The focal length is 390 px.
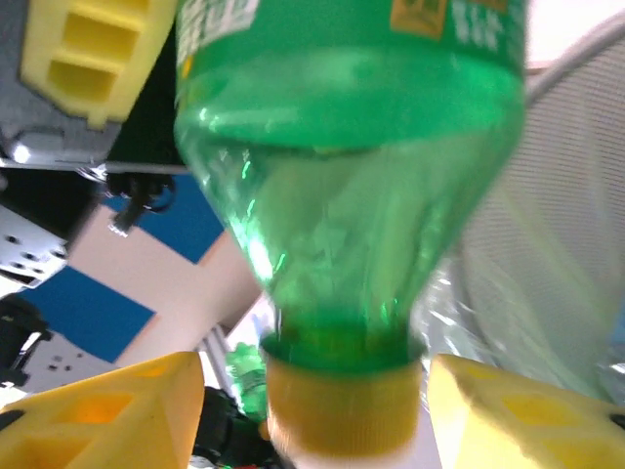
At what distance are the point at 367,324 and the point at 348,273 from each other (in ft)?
0.037

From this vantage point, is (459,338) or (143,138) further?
(459,338)

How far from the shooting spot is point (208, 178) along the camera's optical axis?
2.74 inches

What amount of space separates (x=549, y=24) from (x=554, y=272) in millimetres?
517

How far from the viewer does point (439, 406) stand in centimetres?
8.6

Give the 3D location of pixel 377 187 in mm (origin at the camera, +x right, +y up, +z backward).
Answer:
(11, 7, -61)

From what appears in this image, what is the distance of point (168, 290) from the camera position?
766 mm

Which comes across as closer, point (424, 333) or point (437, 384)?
point (437, 384)

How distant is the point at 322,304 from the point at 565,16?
69.6 centimetres

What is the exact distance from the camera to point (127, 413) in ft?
0.209

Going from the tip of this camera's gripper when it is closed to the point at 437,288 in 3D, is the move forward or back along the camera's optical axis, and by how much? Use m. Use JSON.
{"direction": "forward", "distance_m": 0.088}

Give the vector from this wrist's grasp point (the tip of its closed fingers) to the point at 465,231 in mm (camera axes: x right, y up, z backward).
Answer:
(80, 35, -107)

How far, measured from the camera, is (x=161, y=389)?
0.235 feet

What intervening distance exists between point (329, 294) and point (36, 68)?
2.51 inches

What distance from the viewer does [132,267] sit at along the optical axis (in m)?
0.716

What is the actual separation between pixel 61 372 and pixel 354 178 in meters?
0.456

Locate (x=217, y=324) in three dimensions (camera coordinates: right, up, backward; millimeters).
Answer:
(-205, -198, -842)

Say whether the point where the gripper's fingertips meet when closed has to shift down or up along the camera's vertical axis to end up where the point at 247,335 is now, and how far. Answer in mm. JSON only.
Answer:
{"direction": "down", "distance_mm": 162}

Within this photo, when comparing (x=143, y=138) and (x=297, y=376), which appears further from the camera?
(x=143, y=138)

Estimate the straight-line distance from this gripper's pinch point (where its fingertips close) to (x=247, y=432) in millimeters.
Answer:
524

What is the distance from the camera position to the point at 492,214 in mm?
219

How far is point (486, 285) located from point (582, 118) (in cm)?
12.9

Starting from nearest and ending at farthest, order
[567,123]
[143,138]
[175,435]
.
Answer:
1. [175,435]
2. [143,138]
3. [567,123]

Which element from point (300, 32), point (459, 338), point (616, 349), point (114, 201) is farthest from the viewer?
point (114, 201)

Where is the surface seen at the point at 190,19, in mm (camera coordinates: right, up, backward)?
(-19, 35, -61)

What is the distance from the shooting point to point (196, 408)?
0.090 meters

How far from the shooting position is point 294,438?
0.072 metres
